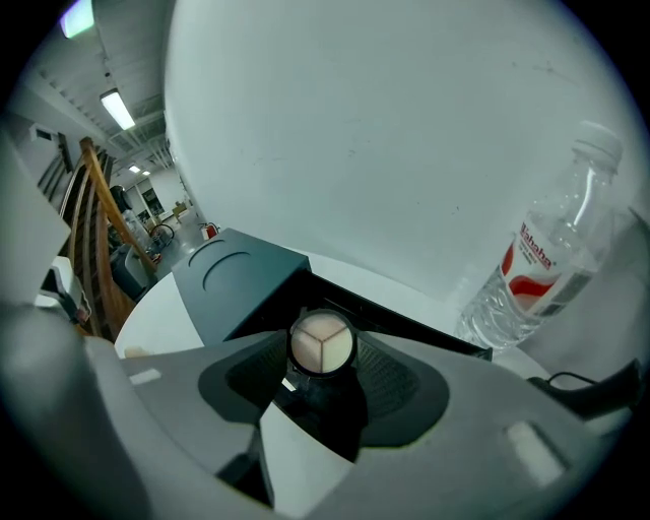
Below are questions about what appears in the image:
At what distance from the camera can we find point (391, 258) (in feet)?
0.654

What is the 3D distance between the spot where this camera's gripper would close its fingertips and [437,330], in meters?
0.119

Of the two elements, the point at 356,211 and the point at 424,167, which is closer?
the point at 424,167

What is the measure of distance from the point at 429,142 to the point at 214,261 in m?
0.314

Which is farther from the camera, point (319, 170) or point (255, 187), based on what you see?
point (255, 187)

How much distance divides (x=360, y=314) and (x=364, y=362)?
0.097m

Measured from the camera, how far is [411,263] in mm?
180

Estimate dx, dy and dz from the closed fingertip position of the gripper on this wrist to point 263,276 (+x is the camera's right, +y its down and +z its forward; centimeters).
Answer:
(-6.3, -3.1, 7.1)

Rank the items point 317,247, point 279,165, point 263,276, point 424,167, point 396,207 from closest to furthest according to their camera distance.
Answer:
point 424,167
point 396,207
point 263,276
point 279,165
point 317,247

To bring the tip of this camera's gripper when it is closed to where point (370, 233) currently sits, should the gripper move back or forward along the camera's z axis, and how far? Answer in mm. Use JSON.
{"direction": "forward", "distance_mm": 94}

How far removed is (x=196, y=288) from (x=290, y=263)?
14.5cm

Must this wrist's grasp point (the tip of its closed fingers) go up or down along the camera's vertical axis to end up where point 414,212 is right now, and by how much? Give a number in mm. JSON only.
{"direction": "up", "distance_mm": 102}

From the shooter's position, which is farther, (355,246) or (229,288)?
(355,246)

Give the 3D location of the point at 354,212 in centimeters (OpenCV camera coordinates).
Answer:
(4.5, -6.2, 20.0)

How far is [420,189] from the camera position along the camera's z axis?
128mm

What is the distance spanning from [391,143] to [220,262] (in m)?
0.274

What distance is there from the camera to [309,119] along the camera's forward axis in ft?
0.513

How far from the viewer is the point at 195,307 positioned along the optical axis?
15.6cm

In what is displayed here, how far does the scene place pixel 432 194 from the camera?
0.123 m

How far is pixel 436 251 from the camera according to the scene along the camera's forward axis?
0.488ft

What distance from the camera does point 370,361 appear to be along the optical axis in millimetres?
80

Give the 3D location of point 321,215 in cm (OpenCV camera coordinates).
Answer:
(0.0, -7.1, 24.7)

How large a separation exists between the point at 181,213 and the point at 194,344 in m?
5.571

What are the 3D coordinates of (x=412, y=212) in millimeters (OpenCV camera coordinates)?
(98, -49, 147)

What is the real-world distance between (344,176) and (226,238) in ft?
0.809

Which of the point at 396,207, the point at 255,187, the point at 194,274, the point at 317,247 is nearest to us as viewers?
the point at 396,207

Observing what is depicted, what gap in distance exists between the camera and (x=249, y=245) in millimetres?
239
